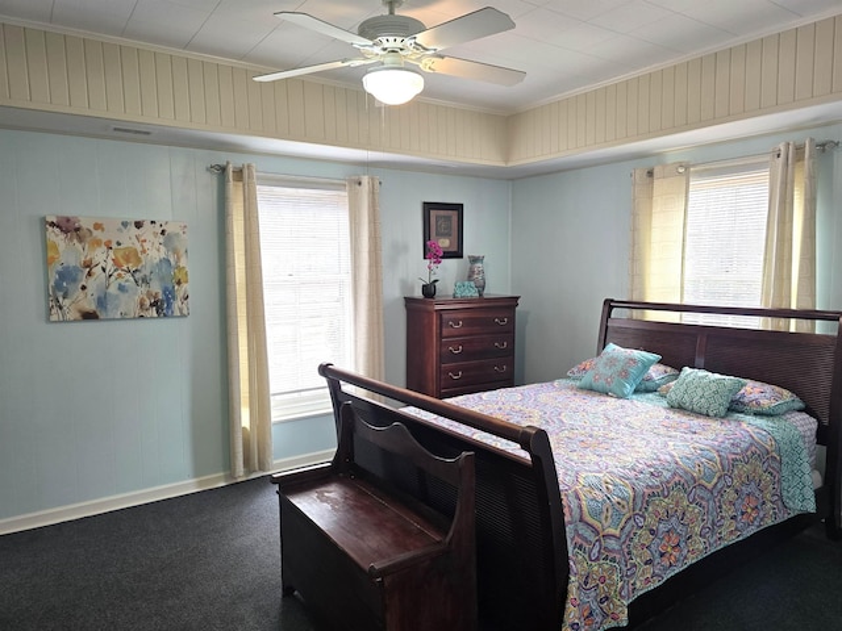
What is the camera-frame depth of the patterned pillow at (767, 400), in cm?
302.5
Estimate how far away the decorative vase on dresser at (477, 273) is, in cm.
477.5
